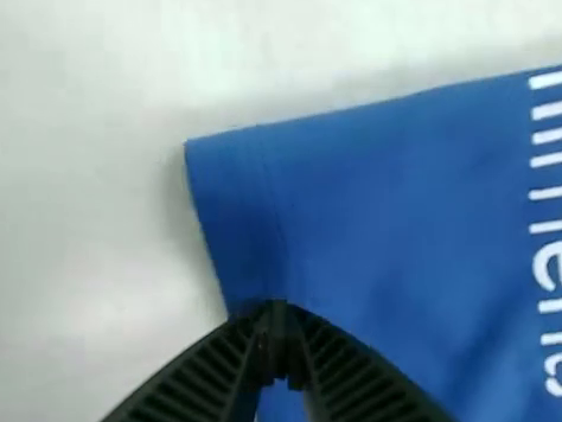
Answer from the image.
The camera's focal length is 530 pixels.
**Tell me how far into the scene the surface at 223,260 sits, measured from the camera.**
13.4 cm

**Where along the depth axis is the surface at 221,360, counting from the camera?**
10.5 cm

**How far into the scene is the surface at 142,2, counting from the camera?**
12.7 cm

**The surface at 170,243 — depth?**
14.2 cm

